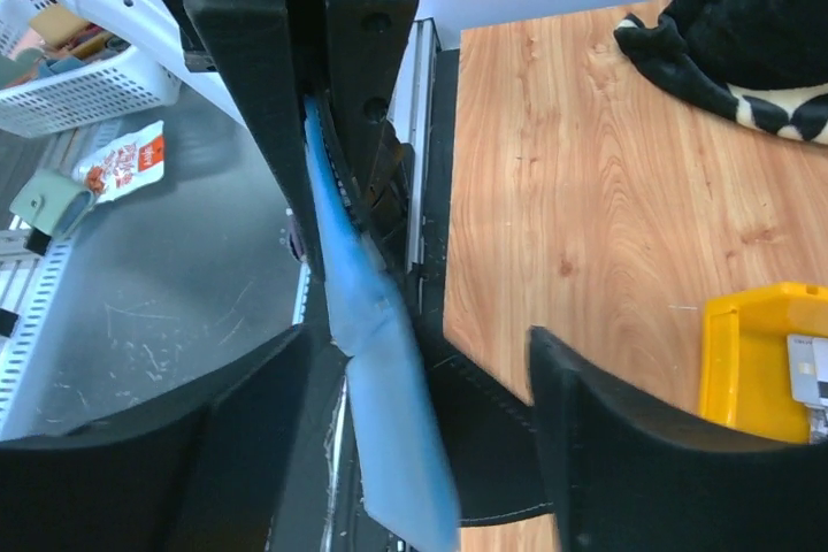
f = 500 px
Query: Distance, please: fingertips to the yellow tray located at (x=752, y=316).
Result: 33.1 cm.
